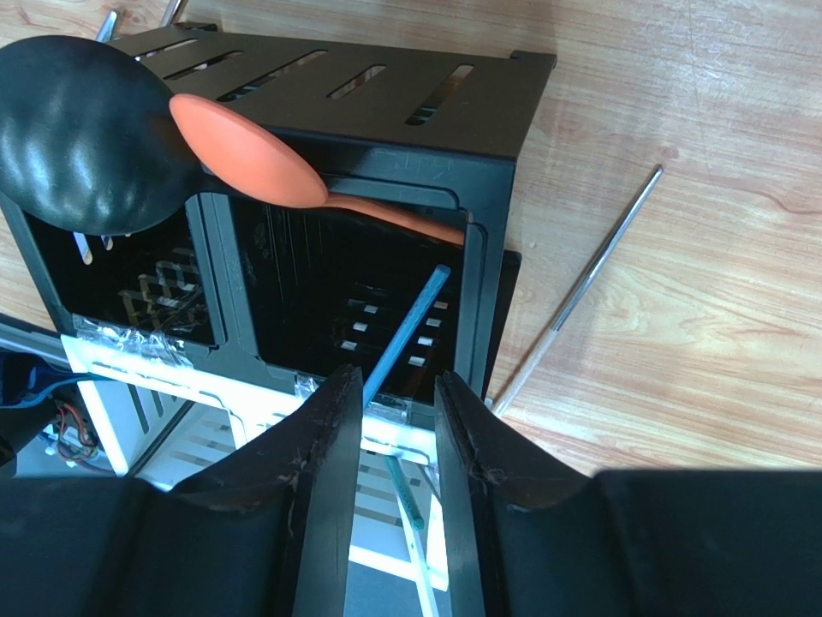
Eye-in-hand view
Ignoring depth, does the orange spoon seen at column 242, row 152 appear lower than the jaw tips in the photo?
No.
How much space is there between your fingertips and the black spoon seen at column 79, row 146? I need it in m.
Around 0.097 m, I'd say.
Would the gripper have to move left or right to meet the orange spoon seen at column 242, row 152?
Hmm, left.
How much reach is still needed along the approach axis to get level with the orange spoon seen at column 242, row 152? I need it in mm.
25 mm ahead.
